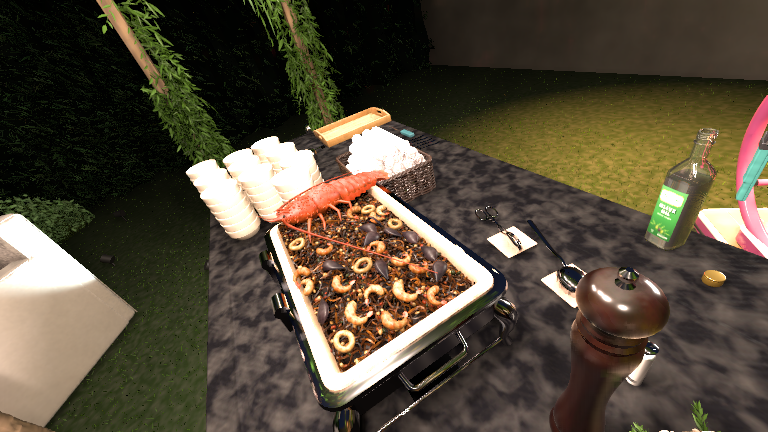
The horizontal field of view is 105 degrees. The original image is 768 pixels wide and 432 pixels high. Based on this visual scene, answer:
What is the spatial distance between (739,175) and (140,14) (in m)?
3.131

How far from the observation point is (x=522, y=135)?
2966 mm

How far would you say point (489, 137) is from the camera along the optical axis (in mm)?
3110

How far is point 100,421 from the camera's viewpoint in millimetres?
1571

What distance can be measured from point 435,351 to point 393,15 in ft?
23.935

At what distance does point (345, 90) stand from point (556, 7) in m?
3.866

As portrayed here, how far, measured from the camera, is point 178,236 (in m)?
3.047

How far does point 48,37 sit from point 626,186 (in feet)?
22.392

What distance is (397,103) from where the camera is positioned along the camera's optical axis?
16.211 ft

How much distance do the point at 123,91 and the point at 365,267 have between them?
605.0 centimetres

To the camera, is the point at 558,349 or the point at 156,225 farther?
the point at 156,225

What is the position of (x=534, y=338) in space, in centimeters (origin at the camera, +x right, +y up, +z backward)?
(31.7, -25.8, -62.0)

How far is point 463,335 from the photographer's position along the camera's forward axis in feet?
1.736

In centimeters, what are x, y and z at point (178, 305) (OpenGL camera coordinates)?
(-151.7, -66.1, -217.3)

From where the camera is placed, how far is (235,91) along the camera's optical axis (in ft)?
17.518

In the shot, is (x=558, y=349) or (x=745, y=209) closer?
(x=558, y=349)

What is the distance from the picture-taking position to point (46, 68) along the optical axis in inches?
147.52

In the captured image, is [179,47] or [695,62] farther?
[179,47]

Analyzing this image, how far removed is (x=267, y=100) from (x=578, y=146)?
198.61 inches

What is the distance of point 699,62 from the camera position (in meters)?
2.982

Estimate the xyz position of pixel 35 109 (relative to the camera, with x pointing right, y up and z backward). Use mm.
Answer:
(-4701, 1437, -3971)

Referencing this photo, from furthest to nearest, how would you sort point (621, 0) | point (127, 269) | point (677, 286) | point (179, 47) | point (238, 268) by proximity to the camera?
point (179, 47) → point (621, 0) → point (127, 269) → point (238, 268) → point (677, 286)

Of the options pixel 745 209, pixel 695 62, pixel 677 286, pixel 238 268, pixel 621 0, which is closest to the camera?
pixel 677 286
